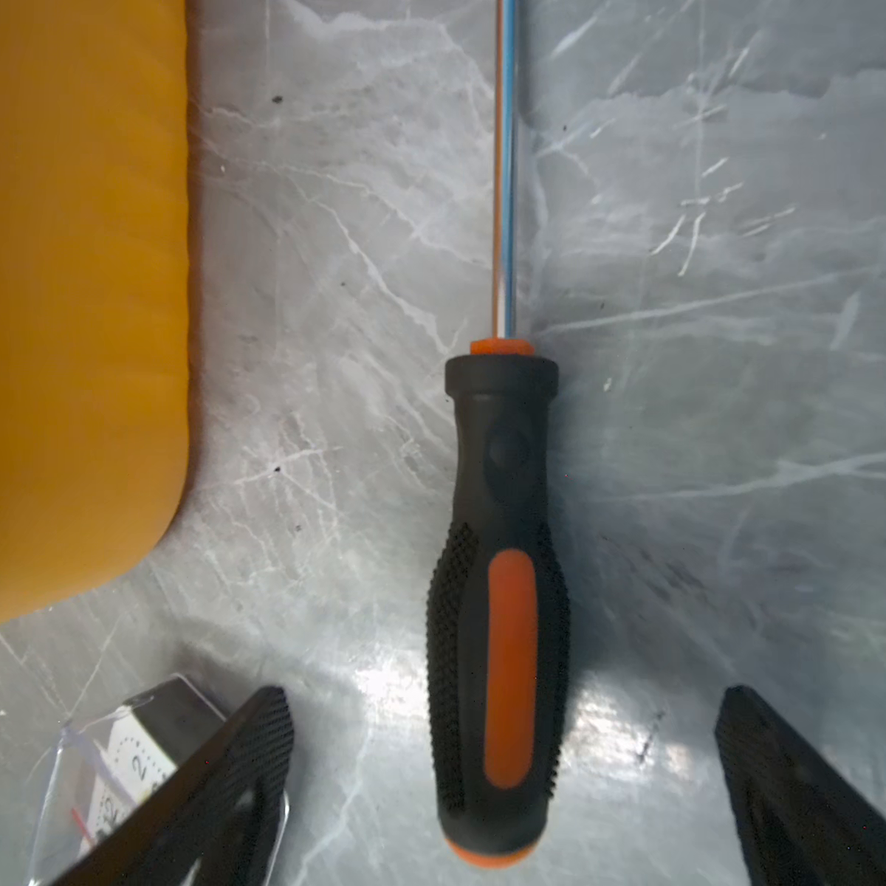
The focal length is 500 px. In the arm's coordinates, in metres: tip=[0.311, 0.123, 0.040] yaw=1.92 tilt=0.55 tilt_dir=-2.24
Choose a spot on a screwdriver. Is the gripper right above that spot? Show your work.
Screwdriver: pixel (505, 614)
Where the gripper would land: (512, 711)
Offset right in the image ≈ -0.001 m
Offset up in the image ≈ 0.016 m
Image right, in the arm's axes = (cos(yaw), sin(yaw)) = (cos(1.92), sin(1.92)) = (-0.342, 0.940)
Image up, in the arm's axes = (-sin(yaw), cos(yaw)) = (-0.940, -0.342)
Move = offset right × image right + offset up × image up = -0.001 × (-0.342, 0.940) + 0.016 × (-0.940, -0.342) = (-0.015, -0.006) m
Goal = tip + move = (0.311, 0.123) + (-0.015, -0.006) = (0.296, 0.117) m
Distance to move = √((-0.015)² + (-0.006)²) = 0.016 m
Lined up (within 0.02 m)? 0.016 < 0.02, so yes
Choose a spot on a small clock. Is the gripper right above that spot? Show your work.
Small clock: pixel (128, 758)
Where the gripper would land: (512, 711)
Offset right in the image ≈ -0.112 m
Offset up in the image ≈ -0.034 m
Image right, in the arm's axes = (cos(yaw), sin(yaw)) = (cos(1.92), sin(1.92)) = (-0.342, 0.940)
Image up, in the arm's axes = (-sin(yaw), cos(yaw)) = (-0.940, -0.342)
Move = offset right × image right + offset up × image up = -0.112 × (-0.342, 0.940) + (-0.034) × (-0.940, -0.342) = (0.070, -0.094) m
Goal = tip + move = (0.311, 0.123) + (0.070, -0.094) = (0.381, 0.029) m
Distance to move = √(0.070² + (-0.094)²) = 0.117 m
Lined up (within 0.02 m)? 0.117 ≥ 0.02, so no
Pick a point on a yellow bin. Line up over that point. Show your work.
Yellow bin: pixel (51, 308)
Where the gripper would land: (512, 711)
Offset right in the image ≈ -0.096 m
Offset up in the image ≈ 0.075 m
Image right, in the arm's axes = (cos(yaw), sin(yaw)) = (cos(1.92), sin(1.92)) = (-0.342, 0.940)
Image up, in the arm's axes = (-sin(yaw), cos(yaw)) = (-0.940, -0.342)
Move = offset right × image right + offset up × image up = -0.096 × (-0.342, 0.940) + 0.075 × (-0.940, -0.342) = (-0.038, -0.116) m
Goal = tip + move = (0.311, 0.123) + (-0.038, -0.116) = (0.273, 0.007) m
Distance to move = √((-0.038)² + (-0.116)²) = 0.122 m
Lined up already (within 0.02 m)? 0.122 ≥ 0.02, so no
